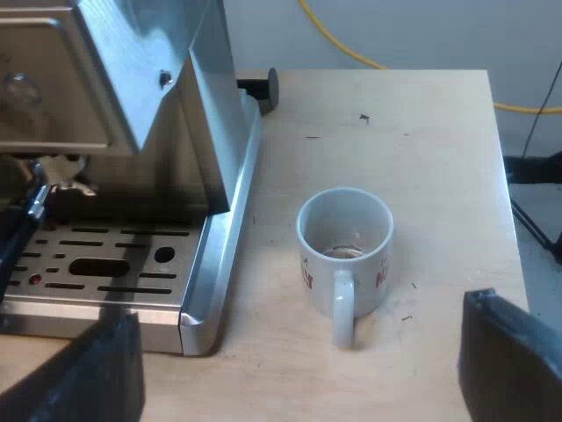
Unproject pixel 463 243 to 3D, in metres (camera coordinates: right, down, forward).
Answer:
(0.176, 0.023, 0.544)

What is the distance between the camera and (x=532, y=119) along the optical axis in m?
1.272

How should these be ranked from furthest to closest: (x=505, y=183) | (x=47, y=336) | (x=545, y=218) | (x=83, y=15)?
(x=545, y=218), (x=505, y=183), (x=47, y=336), (x=83, y=15)

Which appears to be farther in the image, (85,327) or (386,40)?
(386,40)

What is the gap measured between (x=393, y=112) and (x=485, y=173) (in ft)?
0.468

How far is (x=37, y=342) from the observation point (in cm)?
50.7

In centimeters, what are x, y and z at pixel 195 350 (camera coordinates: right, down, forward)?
(-8.1, 11.2, 46.6)

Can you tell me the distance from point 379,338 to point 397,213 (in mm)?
150

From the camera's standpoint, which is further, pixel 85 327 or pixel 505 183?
pixel 505 183

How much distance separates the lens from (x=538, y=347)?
0.083 meters

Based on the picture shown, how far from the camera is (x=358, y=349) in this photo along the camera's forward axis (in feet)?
1.570

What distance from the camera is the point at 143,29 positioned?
0.326 meters

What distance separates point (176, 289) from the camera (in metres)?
0.465

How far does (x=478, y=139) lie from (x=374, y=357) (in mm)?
309

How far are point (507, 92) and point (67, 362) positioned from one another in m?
1.301

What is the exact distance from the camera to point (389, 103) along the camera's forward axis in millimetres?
690

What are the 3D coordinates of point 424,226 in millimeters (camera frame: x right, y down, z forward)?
(141, 6, 561)

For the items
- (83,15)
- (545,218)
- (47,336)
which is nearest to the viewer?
(83,15)

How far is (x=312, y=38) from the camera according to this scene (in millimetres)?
1219

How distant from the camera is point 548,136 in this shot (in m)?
1.305

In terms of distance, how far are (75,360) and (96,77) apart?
232 mm

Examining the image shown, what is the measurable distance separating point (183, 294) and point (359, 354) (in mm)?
163
